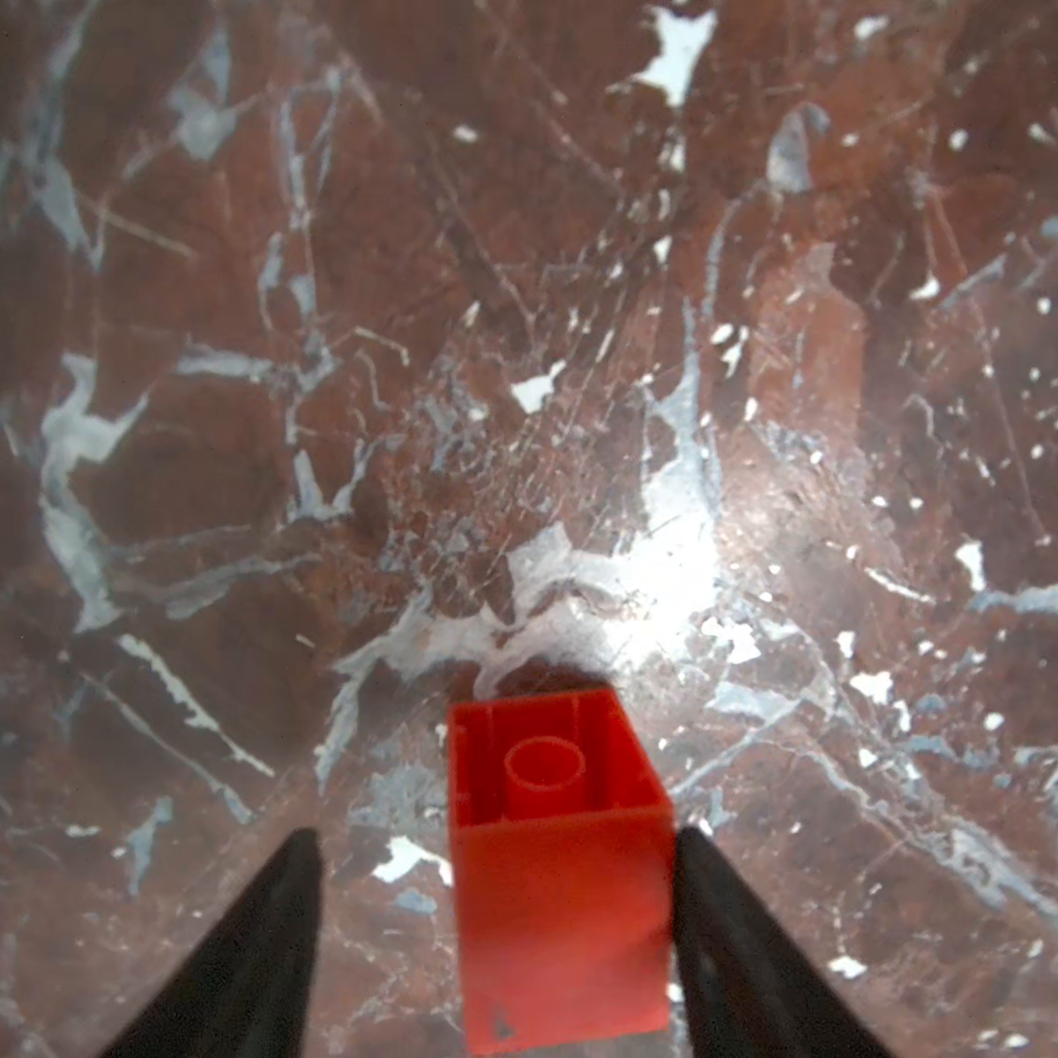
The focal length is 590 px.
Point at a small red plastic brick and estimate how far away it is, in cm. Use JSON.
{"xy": [562, 821], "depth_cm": 8.1}
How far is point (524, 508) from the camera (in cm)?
10.3
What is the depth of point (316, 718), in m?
0.109
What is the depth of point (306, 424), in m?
0.096
